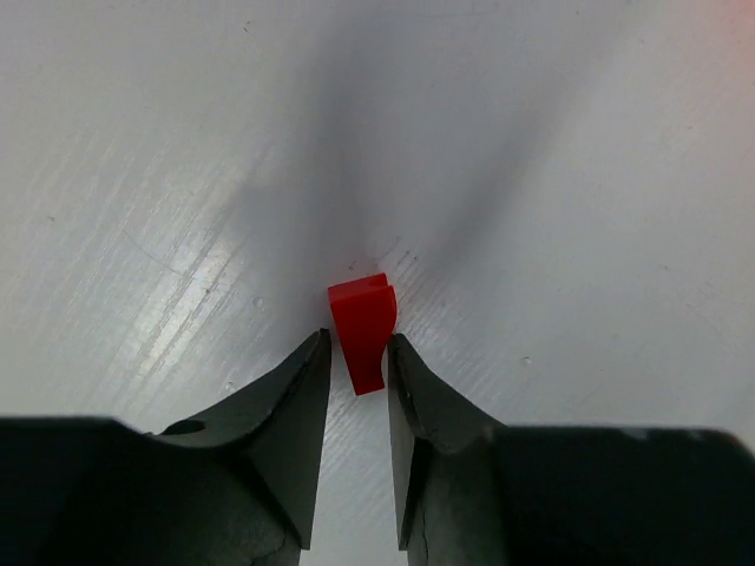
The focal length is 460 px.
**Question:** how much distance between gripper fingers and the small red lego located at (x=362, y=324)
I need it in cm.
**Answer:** 1.0

